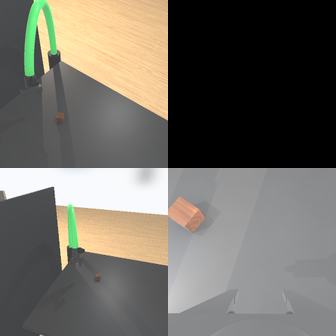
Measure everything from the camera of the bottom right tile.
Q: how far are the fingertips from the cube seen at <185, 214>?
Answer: 15.9 centimetres
